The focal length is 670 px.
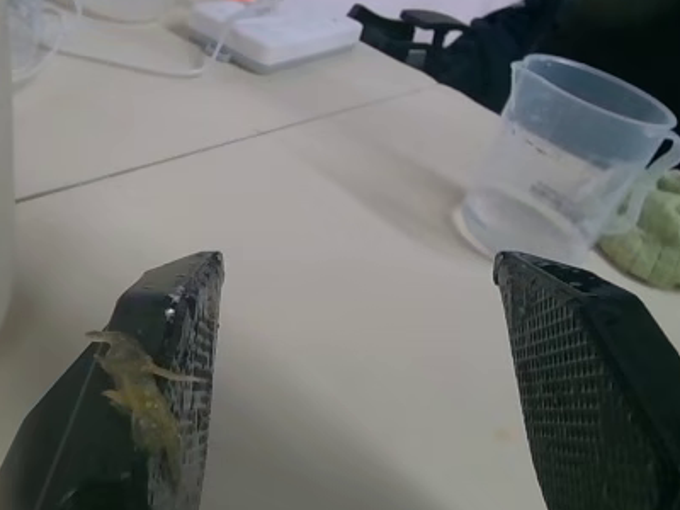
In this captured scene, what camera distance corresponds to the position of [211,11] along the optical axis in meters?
0.526

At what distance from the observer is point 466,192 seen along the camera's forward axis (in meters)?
0.469

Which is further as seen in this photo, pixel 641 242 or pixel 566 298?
pixel 641 242

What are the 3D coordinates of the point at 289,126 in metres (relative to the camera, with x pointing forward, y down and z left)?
(0.458, -0.089, 0.036)

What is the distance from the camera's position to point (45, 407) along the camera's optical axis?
0.212 feet

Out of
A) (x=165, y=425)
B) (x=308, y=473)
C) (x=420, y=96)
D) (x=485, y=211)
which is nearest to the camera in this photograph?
(x=165, y=425)

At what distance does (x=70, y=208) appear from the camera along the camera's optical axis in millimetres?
302

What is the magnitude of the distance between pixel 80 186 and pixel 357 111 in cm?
26.2

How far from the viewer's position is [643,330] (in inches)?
2.98

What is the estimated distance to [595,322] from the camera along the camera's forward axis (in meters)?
0.076

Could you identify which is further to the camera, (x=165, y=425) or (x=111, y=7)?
(x=111, y=7)

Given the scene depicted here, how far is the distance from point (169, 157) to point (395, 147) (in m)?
0.185

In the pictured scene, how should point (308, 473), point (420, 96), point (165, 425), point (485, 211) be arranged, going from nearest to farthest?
point (165, 425)
point (308, 473)
point (485, 211)
point (420, 96)

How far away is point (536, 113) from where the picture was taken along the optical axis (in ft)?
1.211

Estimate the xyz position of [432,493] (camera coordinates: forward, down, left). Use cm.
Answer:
(24.2, 8.4, -3.2)

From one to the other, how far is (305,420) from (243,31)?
0.361 m

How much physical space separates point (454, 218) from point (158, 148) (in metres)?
0.188

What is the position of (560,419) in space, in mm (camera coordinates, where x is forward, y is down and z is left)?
(83, 20, -26)

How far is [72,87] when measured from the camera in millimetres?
395

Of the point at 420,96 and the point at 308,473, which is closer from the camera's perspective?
the point at 308,473

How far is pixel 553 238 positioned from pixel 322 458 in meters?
0.231

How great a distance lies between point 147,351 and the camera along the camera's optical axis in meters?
0.067

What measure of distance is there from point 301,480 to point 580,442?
6.47 inches
